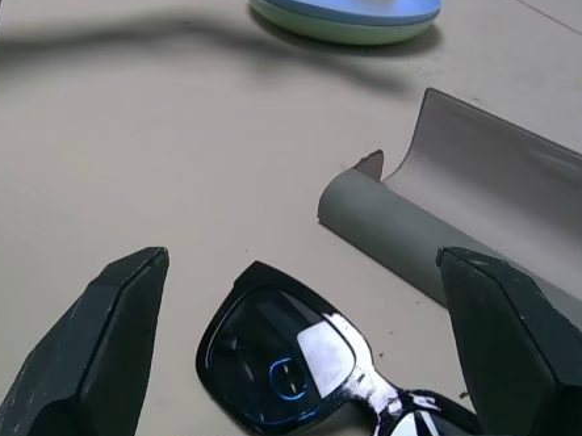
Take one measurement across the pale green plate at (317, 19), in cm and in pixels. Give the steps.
Real size ~ 14.9 cm
Endpoints: (253, 10), (417, 35)
Apparent size = sqrt((417 - 253)**2 + (35 - 10)**2) = 166 px
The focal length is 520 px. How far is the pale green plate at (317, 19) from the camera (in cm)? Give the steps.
Distance = focal length * real size / apparent size = 520 * 14.9 / 166 = 46.7 cm
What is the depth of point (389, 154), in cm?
32.4
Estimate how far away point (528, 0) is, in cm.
64.4
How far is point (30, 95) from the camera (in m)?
0.324
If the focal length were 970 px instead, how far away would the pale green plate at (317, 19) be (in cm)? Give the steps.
Distance = focal length * real size / apparent size = 970 * 14.9 / 166 = 87.1 cm
